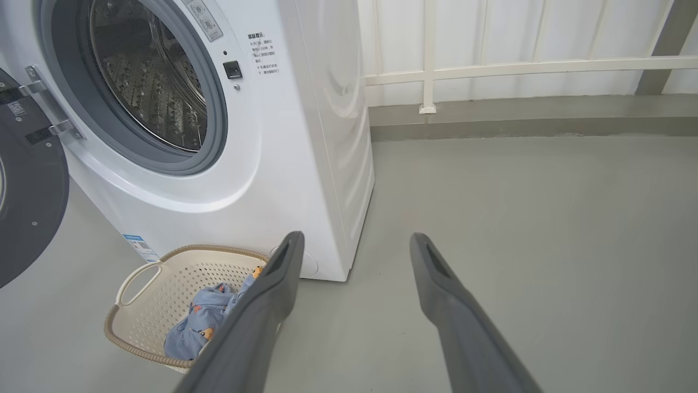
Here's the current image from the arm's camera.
Q: Point to the white railing, then give the depth in centimeters.
A: (518,67), 98cm
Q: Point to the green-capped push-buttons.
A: Not found
